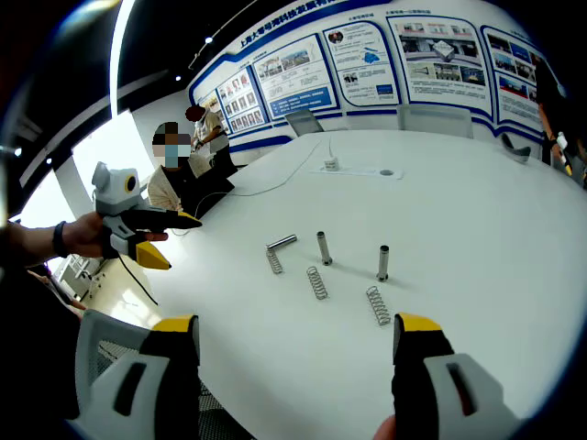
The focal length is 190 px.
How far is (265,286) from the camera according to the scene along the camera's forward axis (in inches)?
11.32

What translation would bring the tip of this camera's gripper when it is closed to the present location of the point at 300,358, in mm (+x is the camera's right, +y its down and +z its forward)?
(0, 89, 58)

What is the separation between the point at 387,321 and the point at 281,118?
2.92 meters

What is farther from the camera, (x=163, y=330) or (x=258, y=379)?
(x=258, y=379)

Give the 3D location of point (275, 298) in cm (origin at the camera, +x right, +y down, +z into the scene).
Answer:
(-3.1, 10.3, 26.5)

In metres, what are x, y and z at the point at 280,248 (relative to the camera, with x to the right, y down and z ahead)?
(-0.031, 0.040, 0.350)

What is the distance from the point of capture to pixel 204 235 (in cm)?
47.9

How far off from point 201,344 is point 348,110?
2.40m

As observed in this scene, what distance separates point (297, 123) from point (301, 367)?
2075 mm

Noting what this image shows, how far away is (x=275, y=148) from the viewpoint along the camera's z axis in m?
2.99

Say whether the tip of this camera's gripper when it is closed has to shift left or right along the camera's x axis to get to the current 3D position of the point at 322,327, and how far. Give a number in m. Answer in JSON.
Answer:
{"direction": "right", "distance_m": 0.026}

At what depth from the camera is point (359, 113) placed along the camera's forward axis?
186.3 cm

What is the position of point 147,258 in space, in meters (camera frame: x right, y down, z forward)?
(-0.164, 0.035, 0.163)

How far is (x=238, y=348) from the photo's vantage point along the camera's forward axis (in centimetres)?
20.9

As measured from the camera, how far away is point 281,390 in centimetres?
15.5

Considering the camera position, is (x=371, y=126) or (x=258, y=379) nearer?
(x=258, y=379)

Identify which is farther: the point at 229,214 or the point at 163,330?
the point at 229,214

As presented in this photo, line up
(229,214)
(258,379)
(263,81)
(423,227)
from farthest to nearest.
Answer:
(263,81)
(229,214)
(423,227)
(258,379)

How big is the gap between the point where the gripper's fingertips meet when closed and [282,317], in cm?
12.7

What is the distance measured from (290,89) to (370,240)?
2.61 m

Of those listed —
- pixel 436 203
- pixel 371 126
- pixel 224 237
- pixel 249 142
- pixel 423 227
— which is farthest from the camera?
pixel 249 142

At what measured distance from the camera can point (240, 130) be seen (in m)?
3.15

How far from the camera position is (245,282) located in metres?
0.30

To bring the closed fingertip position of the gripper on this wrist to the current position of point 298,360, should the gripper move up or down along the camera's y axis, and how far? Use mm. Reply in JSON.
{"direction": "down", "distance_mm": 91}

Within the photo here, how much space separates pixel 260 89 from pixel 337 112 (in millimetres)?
1287

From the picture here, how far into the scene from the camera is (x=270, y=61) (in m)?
1.91

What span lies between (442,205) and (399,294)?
0.758 ft
